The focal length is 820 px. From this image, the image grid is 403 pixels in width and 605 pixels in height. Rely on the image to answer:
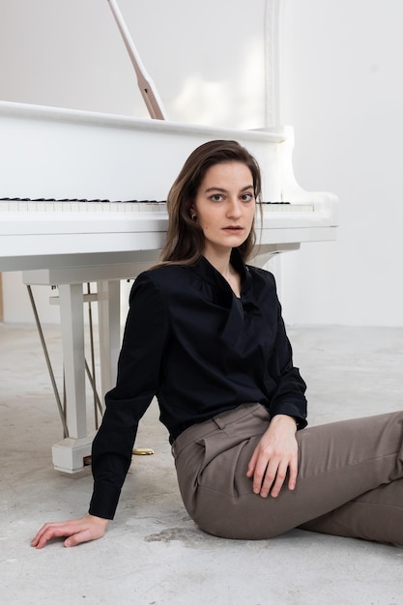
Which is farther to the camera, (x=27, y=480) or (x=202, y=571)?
(x=27, y=480)

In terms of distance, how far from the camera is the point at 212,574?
1.61 m

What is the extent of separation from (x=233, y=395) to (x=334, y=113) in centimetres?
415

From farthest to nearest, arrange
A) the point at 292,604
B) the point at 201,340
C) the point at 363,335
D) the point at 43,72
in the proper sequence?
the point at 43,72 > the point at 363,335 > the point at 201,340 > the point at 292,604

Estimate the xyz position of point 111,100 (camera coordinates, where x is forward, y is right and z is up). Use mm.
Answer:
(6266, -685, 1535)

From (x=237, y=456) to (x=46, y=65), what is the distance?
5.41 meters

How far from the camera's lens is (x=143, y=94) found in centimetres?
273

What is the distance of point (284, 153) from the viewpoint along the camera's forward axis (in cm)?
296

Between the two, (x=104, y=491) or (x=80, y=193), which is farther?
(x=80, y=193)

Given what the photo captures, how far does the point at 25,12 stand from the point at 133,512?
5.43m

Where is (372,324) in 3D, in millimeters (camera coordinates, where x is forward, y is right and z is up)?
(5547, 1154, -147)

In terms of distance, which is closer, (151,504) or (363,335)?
(151,504)

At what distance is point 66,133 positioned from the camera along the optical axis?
2.25 meters

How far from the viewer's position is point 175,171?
254 centimetres

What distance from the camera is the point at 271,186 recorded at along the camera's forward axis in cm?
294

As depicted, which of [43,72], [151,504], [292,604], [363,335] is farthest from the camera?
[43,72]

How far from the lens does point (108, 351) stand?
8.18ft

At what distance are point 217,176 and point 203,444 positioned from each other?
23.0 inches

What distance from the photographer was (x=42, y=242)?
5.90ft

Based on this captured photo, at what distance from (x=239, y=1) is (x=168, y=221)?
13.6 feet

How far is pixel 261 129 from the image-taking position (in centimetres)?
300

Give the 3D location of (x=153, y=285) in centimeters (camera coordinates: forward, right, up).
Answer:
(172, -10, 4)

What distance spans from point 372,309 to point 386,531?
3952 millimetres
